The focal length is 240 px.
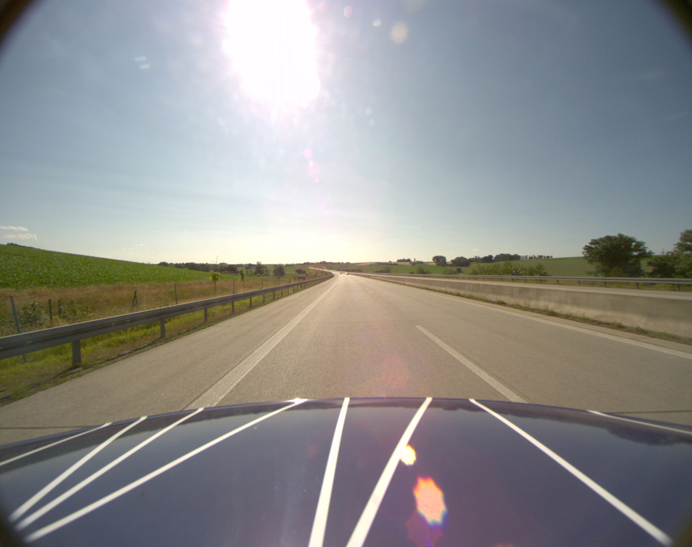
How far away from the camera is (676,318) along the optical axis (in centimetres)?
492

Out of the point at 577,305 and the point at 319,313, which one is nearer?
the point at 577,305

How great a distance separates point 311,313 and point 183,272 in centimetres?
7125

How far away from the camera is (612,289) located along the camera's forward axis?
16.9 meters

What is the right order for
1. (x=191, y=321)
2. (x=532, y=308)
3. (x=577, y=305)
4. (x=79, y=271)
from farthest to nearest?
(x=79, y=271) → (x=191, y=321) → (x=532, y=308) → (x=577, y=305)

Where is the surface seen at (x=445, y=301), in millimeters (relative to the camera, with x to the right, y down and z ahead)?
(5062, 1313, 12494)

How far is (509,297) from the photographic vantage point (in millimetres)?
10040

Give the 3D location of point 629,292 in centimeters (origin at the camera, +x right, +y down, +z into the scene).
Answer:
(1751, 100, 1509)

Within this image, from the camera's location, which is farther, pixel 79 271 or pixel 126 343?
pixel 79 271

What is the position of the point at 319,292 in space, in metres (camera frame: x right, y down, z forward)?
(-2.46, 1.41, 21.30)

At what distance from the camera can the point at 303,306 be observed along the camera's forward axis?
12.5 m

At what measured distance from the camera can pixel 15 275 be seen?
27.0m

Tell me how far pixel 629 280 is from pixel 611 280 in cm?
117

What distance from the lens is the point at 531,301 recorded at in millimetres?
8847

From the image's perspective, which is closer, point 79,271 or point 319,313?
point 319,313

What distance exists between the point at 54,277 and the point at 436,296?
144 feet

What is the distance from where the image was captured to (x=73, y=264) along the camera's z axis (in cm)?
4688

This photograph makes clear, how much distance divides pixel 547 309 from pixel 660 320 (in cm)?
287

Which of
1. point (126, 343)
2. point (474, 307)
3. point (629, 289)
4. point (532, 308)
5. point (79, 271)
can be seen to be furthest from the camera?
point (79, 271)

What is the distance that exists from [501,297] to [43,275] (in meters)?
48.9

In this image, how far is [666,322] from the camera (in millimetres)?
5048

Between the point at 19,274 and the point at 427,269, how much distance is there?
271ft

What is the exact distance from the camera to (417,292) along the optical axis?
18377 millimetres
